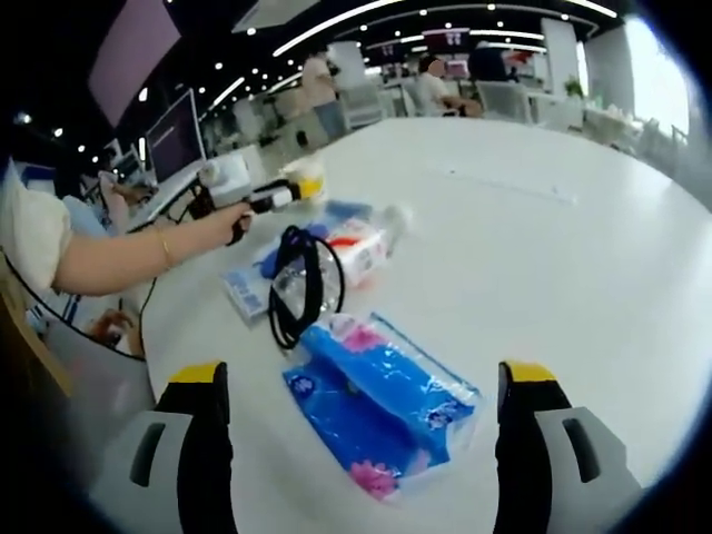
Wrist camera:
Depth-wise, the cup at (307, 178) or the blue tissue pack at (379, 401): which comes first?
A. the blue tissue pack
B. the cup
A
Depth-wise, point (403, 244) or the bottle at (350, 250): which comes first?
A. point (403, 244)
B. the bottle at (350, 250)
B
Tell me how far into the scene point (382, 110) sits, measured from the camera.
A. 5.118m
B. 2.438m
B
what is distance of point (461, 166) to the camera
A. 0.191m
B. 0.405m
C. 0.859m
B
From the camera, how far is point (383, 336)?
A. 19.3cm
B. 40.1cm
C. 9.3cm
A
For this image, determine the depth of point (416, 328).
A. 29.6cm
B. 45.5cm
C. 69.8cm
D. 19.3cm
D
